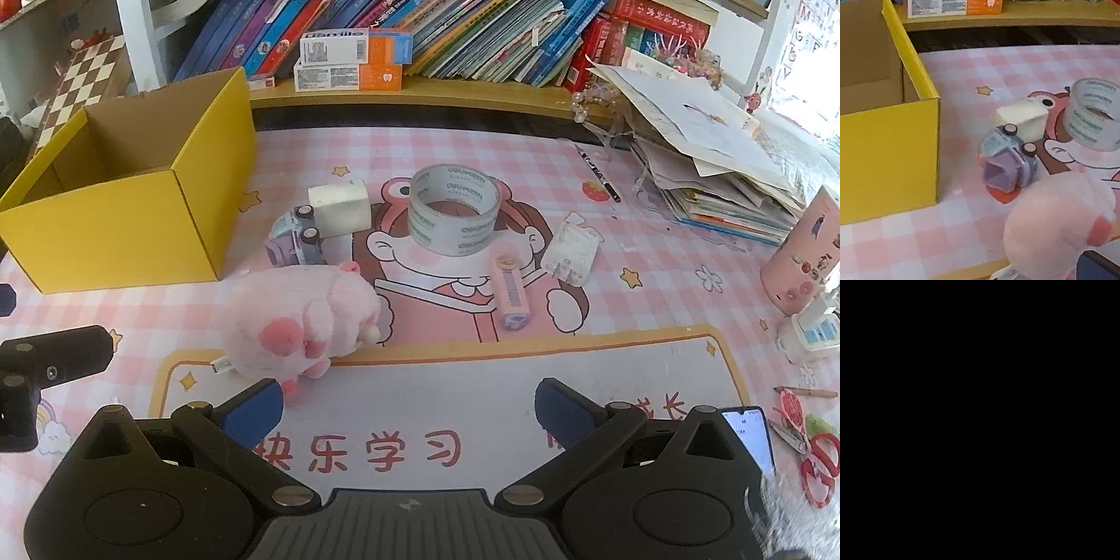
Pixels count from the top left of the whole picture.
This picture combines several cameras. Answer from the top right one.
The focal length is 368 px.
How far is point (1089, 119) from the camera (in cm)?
37.1
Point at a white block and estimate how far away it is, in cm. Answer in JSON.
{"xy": [1024, 120], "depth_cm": 35.7}
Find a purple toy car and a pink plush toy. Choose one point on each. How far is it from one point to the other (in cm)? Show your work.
Purple toy car: at (1007, 162), depth ≈ 32.4 cm
Pink plush toy: at (1056, 228), depth ≈ 23.5 cm
Offset across the image ≈ 5.0 cm
Depth offset = 32.4 - 23.5 = 8.9 cm
Straight-line distance = sqrt(offset across the image^2 + depth offset^2) = sqrt(5.0^2 + 8.9^2) = 10.2 cm
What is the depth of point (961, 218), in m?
0.320
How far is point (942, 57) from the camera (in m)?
0.500
